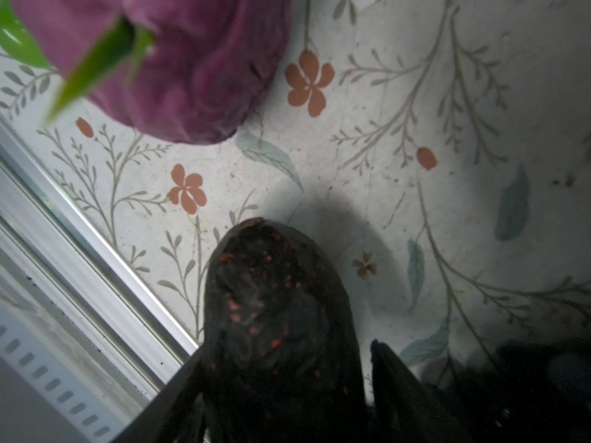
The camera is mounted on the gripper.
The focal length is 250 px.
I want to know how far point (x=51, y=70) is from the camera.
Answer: Somewhere near 9.9 cm.
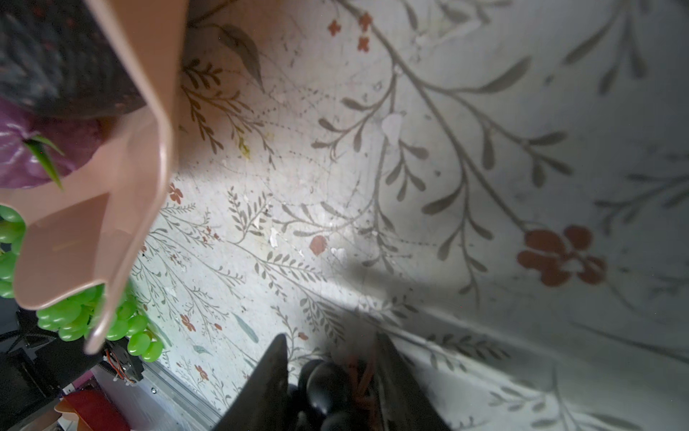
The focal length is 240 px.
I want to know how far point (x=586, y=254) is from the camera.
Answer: Somewhere near 6.3 cm.
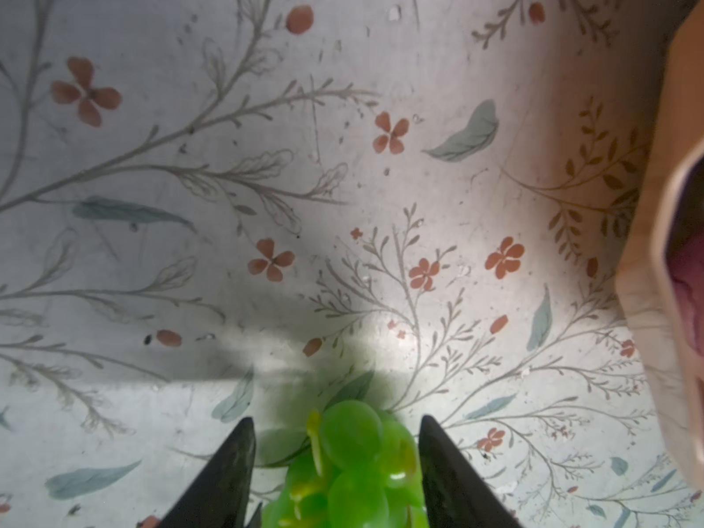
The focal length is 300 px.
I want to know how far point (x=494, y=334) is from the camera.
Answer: Somewhere near 13.7 cm.
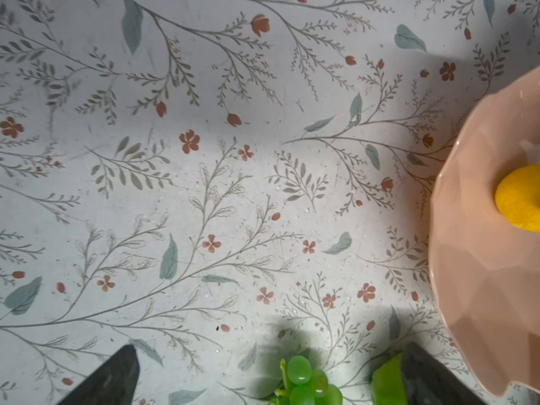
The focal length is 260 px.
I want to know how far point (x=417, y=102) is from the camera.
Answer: Somewhere near 23.9 cm.
